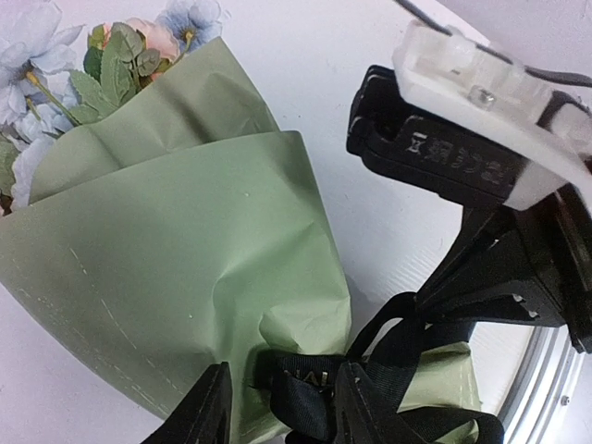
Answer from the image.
Camera distance of the bouquet at [185, 250]?
Approximately 106 millimetres.
Check if the surface at [353, 249] is closer to camera than the surface at [92, 168]. Yes or no?
No
Looking from the camera, how much further away is the surface at [536, 369] than the surface at [45, 70]?
It's 78 millimetres deeper.
Can you tell if the surface at [480, 30] is closer to the camera than the surface at [137, 17]? Yes or no?
No
What distance is the surface at [395, 194] from the camera at?
253 millimetres from the camera.
What's the spatial distance between the bouquet at [185, 250] and the surface at [480, 30]?
Just about 548 millimetres.
